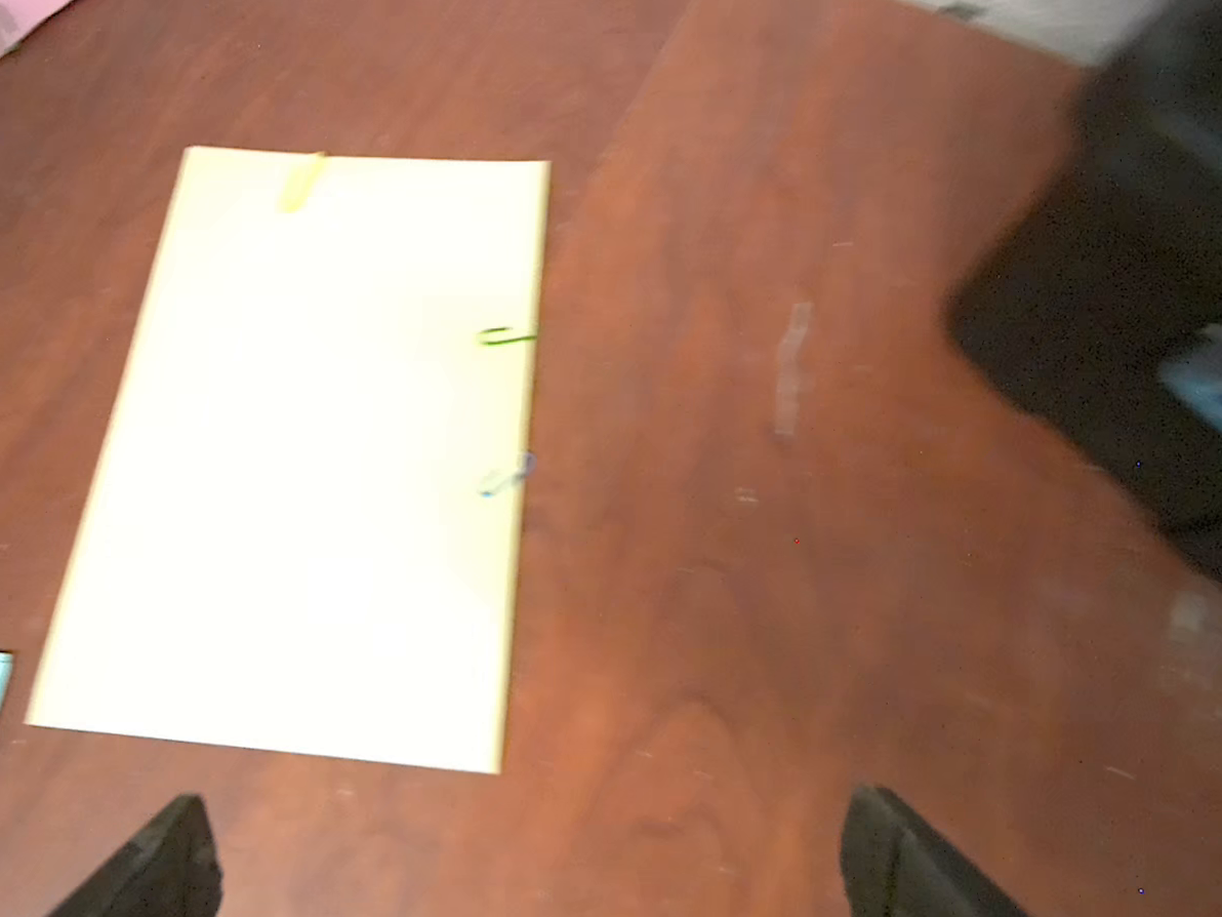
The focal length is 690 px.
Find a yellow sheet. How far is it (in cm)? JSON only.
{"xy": [286, 602], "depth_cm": 22.8}
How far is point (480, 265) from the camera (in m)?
0.268
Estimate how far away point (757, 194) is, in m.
0.278
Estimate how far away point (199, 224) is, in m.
0.275
